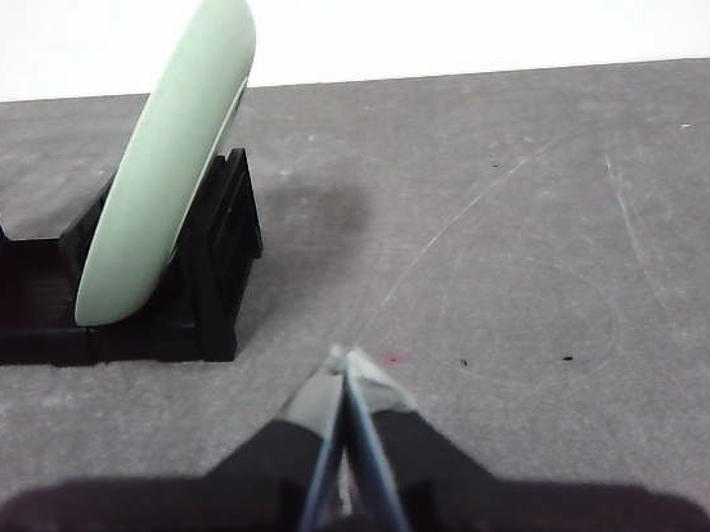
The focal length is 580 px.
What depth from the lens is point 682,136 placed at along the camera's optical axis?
1.668 ft

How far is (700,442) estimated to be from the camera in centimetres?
25.4

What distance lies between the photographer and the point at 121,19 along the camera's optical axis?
693 millimetres

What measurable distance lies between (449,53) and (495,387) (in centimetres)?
52.3

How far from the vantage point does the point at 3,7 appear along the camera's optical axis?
2.258 feet

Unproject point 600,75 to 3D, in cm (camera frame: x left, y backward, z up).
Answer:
(-27.9, -66.5, 21.8)

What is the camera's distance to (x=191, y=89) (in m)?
0.230

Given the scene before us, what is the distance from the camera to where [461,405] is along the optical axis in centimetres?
28.0

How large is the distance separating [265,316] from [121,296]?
0.330ft

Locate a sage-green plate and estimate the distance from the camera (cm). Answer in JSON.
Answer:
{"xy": [169, 154], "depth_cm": 23.0}

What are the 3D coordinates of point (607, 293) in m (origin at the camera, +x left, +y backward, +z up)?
(-0.146, -0.340, -0.016)

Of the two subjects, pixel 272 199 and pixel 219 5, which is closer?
pixel 219 5

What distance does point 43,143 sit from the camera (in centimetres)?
61.6

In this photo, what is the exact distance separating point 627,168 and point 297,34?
1.371 ft

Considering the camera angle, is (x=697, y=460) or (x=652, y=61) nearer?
(x=697, y=460)

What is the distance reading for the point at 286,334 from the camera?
332mm

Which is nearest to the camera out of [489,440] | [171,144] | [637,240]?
[171,144]

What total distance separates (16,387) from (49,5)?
564 mm
